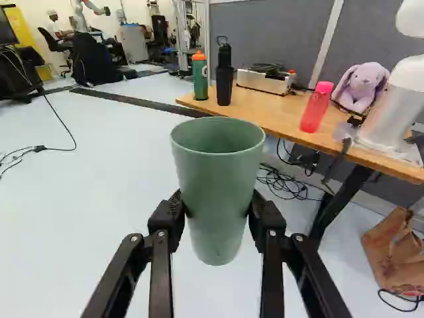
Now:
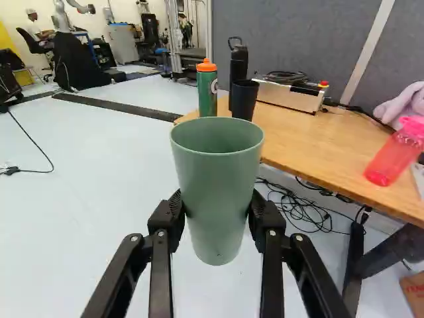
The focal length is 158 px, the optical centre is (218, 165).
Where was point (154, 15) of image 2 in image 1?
[163, 17]
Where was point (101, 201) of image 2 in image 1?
[115, 171]
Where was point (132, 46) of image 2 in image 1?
[143, 45]
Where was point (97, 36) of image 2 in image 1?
[111, 36]
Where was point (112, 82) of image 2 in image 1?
[124, 79]
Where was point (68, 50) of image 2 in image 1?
[85, 49]
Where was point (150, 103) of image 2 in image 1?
[158, 97]
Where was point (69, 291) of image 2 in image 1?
[91, 230]
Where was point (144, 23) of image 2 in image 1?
[154, 24]
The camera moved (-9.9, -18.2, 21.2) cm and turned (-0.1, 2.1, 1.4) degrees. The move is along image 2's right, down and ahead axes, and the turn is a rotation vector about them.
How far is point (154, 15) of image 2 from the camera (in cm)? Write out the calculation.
Same point in image 1: (163, 17)
Lens distortion: small
Without the rotation = (163, 17) rotated by (0.1, -2.1, -1.4) degrees = (153, 16)
Parallax in x = 153 - 154 = -1 px, too small to triangulate
Depth by eye ≈ 465.8 cm
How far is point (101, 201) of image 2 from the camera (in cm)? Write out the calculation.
Same point in image 1: (115, 171)
Lens distortion: small
Without the rotation = (115, 171) rotated by (0.1, -2.1, -1.4) degrees = (107, 174)
Parallax in y = 174 - 201 = -27 px
Pixels from centre = 174 - 165 = 9 px
Depth = (focal length · move down - pixels from centre · move ahead) / parallax = (158 · (-18.2) - 9 · 21.2) / (-27) = (-2875.6 - 190.8) / (-27) = -3066.4 / (-27) = 113.6 cm
